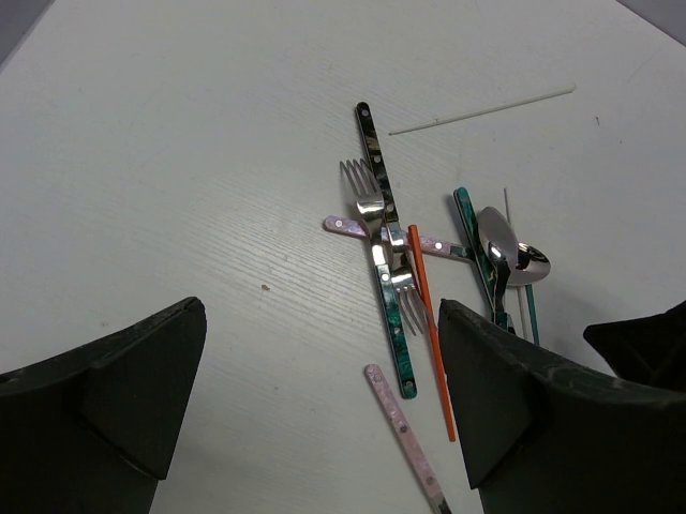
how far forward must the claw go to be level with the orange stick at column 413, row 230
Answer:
around 6.7in
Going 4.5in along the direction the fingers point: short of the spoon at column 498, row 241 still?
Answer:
yes
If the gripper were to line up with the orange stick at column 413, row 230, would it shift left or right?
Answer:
right
